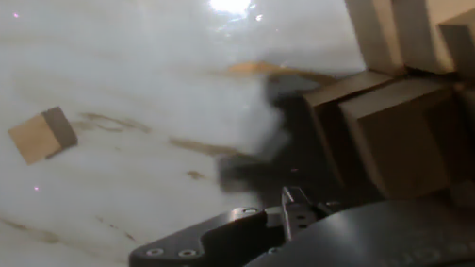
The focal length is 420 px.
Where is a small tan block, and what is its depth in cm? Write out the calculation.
Position in the image: (42, 136)
Edge pixels: (33, 117), (52, 154)
Apparent span = √((52 − 33)² + (154 − 117)²) = 42 px
Actual span ≈ 3.0 cm
Distance = focal length × actual span ÷ apparent span = 420 × 3.0 ÷ 42 = 30.0 cm
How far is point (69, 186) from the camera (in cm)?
34.7
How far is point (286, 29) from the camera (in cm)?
32.1
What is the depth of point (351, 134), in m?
0.264
